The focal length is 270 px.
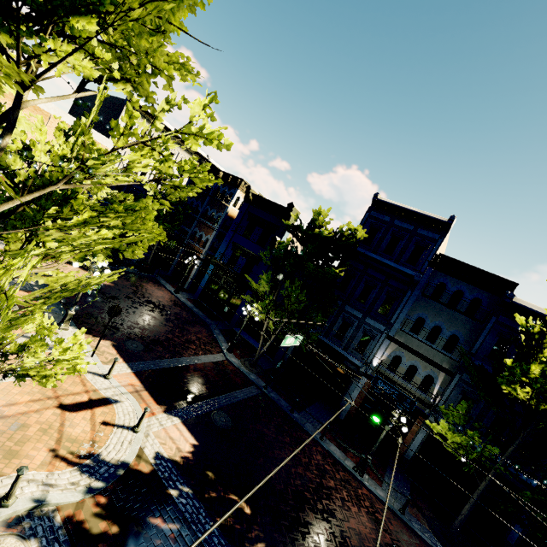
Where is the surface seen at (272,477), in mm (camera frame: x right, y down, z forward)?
(-48, 7698, 10328)

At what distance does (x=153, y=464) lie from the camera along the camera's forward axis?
8375 millimetres

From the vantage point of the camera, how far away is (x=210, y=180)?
536cm

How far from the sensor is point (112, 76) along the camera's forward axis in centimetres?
368

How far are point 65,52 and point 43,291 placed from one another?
3948mm

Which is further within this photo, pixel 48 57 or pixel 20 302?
pixel 20 302

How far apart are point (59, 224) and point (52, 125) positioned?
24.0 meters

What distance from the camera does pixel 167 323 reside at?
17906 mm

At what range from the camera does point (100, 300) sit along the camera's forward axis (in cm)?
1622

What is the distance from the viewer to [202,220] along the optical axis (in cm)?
2761

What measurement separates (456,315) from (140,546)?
17.5 meters

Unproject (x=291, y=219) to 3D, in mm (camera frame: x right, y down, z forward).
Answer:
(1497, -4421, 22281)

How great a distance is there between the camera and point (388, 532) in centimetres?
1077

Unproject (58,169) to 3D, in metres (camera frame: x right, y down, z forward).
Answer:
(-4.10, -1.98, 5.21)

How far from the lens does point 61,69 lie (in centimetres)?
317

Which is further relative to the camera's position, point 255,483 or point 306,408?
point 306,408

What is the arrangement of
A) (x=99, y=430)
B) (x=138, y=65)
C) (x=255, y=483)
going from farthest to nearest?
(x=255, y=483)
(x=99, y=430)
(x=138, y=65)

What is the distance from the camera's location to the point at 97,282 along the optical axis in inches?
187

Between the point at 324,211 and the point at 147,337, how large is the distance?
12469mm

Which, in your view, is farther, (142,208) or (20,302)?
(142,208)

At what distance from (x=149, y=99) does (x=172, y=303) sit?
19.4 m

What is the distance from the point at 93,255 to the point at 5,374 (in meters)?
3.06

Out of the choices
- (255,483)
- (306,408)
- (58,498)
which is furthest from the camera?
(306,408)
